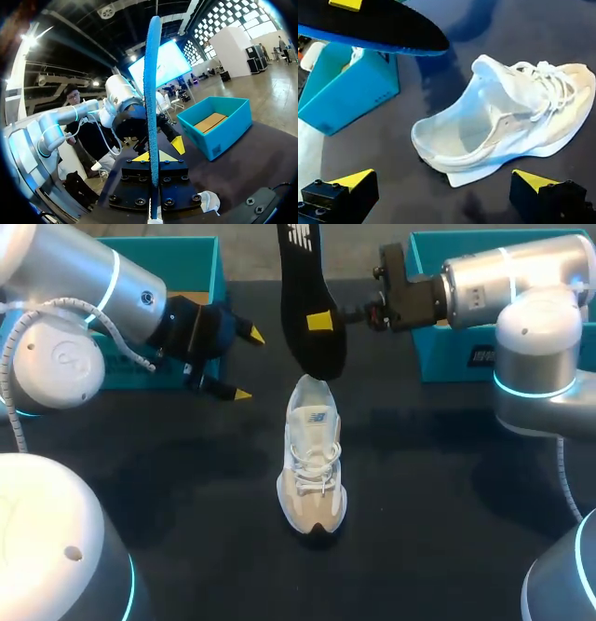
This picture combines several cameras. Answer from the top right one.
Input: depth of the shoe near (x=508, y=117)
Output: 18.9 centimetres
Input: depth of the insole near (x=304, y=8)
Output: 6.3 centimetres
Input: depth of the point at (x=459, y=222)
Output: 25.5 centimetres
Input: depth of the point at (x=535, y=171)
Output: 24.7 centimetres
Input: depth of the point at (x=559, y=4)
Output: 38.4 centimetres
